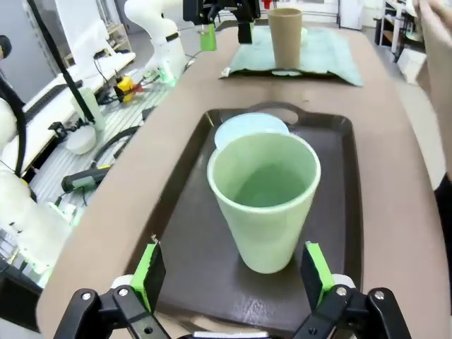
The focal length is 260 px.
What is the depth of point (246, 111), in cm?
49.3
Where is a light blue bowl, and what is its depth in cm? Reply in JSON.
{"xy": [247, 123], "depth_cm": 40.6}
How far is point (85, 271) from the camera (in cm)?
33.0
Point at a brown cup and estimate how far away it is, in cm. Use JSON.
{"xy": [284, 20], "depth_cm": 50.6}
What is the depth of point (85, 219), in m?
0.40
